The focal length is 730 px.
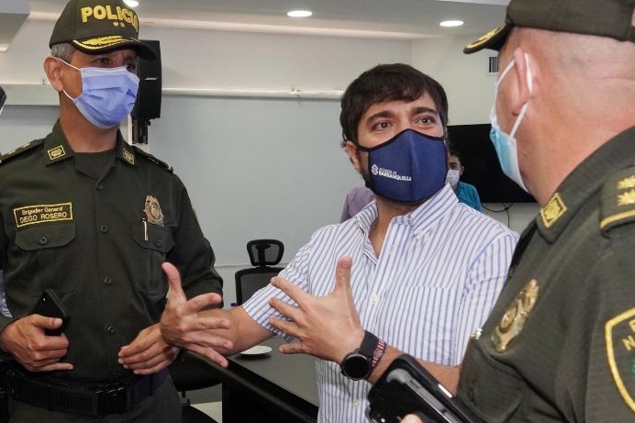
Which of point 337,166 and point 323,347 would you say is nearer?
point 323,347

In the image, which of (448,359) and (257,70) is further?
(257,70)

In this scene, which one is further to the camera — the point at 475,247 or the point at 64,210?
the point at 64,210

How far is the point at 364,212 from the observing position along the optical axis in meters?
1.74

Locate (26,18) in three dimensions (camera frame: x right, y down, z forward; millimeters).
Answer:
(-1938, -1283, 4710)

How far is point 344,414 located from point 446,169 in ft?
1.86

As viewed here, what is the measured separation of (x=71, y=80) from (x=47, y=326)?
2.40 feet

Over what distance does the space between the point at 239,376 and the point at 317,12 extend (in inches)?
156

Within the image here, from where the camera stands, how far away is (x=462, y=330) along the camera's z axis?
143 cm

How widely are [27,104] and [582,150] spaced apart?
5.69 m

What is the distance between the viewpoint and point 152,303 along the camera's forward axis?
6.62 feet

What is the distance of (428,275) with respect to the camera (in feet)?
4.88

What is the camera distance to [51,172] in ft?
6.55

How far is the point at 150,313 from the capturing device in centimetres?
201

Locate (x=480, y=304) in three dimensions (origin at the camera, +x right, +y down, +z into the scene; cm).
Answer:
(31, 18, 143)

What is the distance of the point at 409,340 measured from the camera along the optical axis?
1.46 metres

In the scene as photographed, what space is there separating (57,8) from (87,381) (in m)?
4.54

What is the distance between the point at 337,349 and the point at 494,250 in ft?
1.23

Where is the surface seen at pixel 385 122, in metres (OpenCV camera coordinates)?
(0.15, -0.20, 1.66)

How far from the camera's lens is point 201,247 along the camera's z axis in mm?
2238

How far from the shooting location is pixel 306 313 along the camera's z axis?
4.52ft

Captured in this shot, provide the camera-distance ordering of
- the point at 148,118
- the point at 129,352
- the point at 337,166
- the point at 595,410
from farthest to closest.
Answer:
the point at 337,166 > the point at 148,118 > the point at 129,352 > the point at 595,410

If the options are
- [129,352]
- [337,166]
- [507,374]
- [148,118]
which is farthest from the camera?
[337,166]
